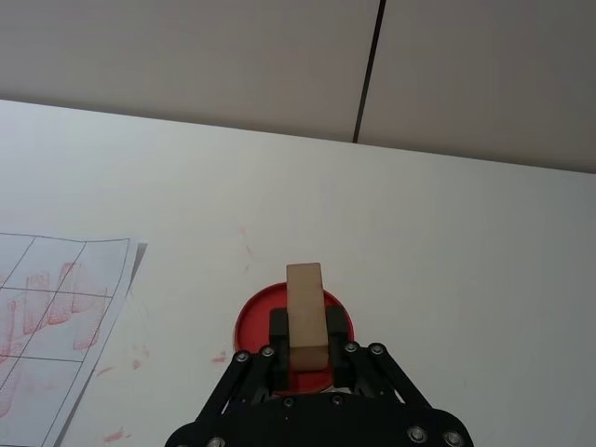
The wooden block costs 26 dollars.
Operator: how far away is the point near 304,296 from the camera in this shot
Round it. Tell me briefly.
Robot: It's about 7in away.
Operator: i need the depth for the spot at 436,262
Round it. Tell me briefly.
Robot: The spot at 436,262 sits about 10in away.
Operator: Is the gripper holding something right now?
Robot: Yes, it is.
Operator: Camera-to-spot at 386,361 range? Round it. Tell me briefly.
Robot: Looks like 5in.
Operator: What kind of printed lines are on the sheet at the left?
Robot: A grid of dark lines
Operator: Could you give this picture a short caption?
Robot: Robot gripper holding a block over a red dish
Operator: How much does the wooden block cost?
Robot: The wooden block costs 26 dollars.
